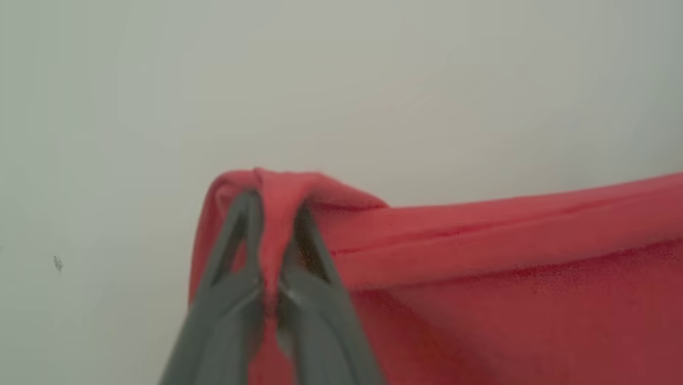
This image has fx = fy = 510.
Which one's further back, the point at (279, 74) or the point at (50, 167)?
the point at (279, 74)
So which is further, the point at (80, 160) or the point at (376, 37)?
the point at (376, 37)
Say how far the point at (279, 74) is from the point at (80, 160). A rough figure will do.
13 centimetres
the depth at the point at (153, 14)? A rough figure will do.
25 centimetres
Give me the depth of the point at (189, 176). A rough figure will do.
28 centimetres
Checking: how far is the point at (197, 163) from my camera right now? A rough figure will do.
28 centimetres
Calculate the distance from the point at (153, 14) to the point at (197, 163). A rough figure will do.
8 centimetres
